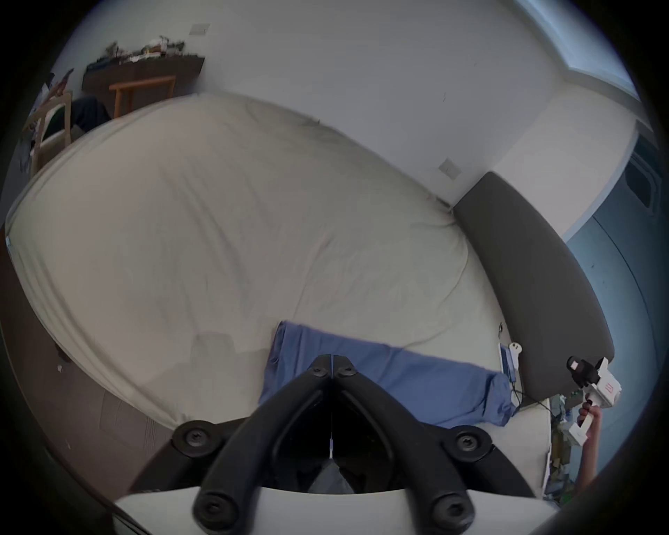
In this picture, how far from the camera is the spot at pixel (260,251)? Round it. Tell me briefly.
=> 12 inches or so.
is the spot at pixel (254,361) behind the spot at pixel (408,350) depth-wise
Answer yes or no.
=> no
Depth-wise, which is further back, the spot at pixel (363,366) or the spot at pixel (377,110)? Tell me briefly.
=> The spot at pixel (377,110).
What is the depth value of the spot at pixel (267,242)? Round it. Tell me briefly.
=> 13 inches.
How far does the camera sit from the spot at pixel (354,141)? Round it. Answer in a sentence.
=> It's roughly 45 inches from the lens.
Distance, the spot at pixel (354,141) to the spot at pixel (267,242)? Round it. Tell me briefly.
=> About 46 inches apart.
